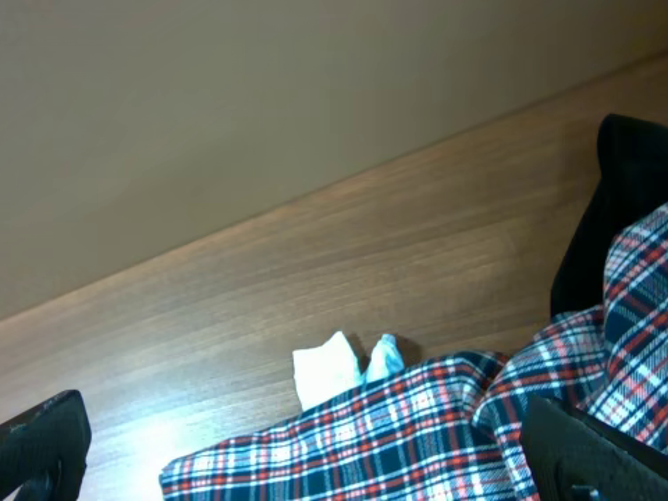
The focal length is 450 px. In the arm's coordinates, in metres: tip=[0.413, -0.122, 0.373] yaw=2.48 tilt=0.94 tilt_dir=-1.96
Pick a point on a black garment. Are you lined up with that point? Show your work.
Black garment: pixel (656, 167)
Spot straight below the gripper: (450, 456)
Gap right in the picture ≈ 0.204 m
Gap up in the picture ≈ 0.231 m
Picture right, in the arm's axes = (cos(yaw), sin(yaw)) = (cos(2.48), sin(2.48)) = (-0.789, 0.614)
Picture up, in the arm's axes = (-sin(yaw), cos(yaw)) = (-0.614, -0.789)
Move = gap right × picture right + gap up × picture up = 0.204 × (-0.789, 0.614) + 0.231 × (-0.614, -0.789) = (-0.303, -0.057) m
New position = tip + move = (0.413, -0.122) + (-0.303, -0.057) = (0.110, -0.179) m
Distance to move = √((-0.303)² + (-0.057)²) = 0.308 m
Lined up (within 0.02 m)? 0.308 ≥ 0.02, so no
